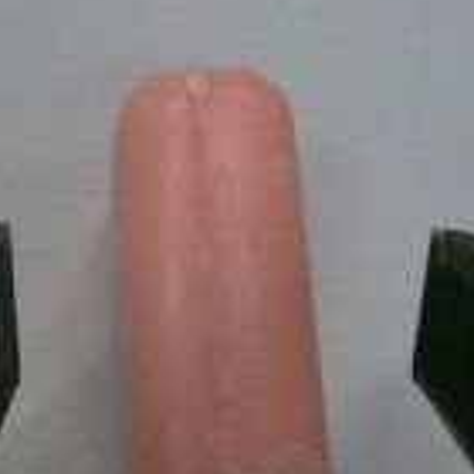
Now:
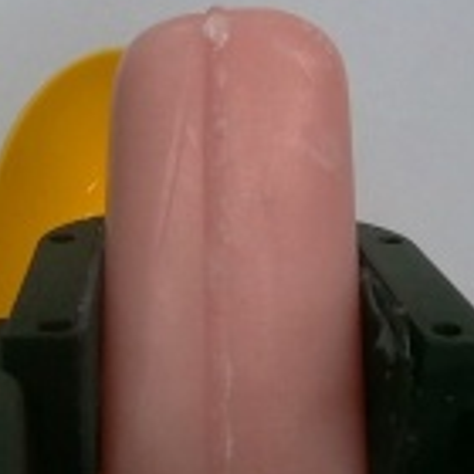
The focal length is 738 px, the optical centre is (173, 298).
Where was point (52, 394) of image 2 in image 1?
on the gripper
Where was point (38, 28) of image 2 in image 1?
out of view
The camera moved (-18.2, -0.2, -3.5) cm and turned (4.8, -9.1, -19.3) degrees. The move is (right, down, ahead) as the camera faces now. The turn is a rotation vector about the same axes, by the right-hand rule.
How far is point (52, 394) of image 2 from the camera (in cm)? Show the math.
Same point in image 1: it moves with the camera, so can't triangulate
Depth by eye: about 7.8 cm
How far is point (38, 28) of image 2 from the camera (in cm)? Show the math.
Same point in image 1: out of view, so can't triangulate
Depth by eye: about 21.9 cm
